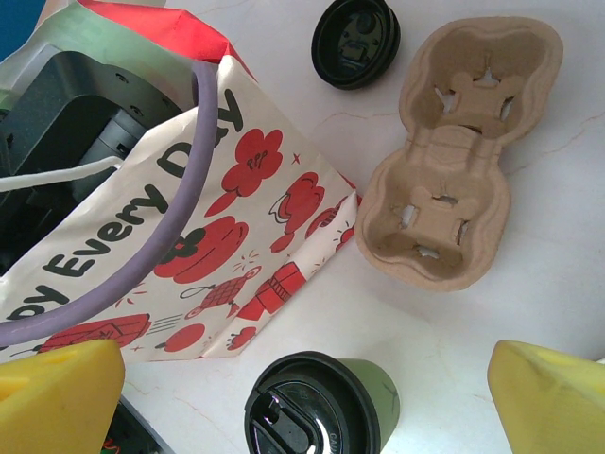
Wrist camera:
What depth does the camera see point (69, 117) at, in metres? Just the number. 0.149
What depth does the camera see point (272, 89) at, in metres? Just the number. 0.451
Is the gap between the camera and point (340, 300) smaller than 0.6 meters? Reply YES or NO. YES.
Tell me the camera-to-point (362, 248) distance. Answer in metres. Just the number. 0.296
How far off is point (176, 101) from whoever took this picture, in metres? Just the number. 0.197
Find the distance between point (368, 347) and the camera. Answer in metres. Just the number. 0.326
